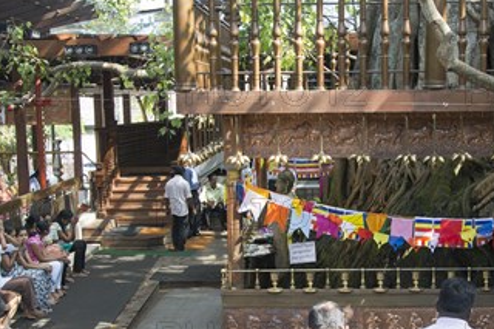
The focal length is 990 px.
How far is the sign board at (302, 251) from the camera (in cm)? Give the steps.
Edges: (288, 253), (316, 253)
Actual size ~ 29.5 cm
Apparent size = 316 - 288 = 28 px
Depth = focal length * actual size / apparent size = 990 * 29.5 / 28 = 1043.0 cm
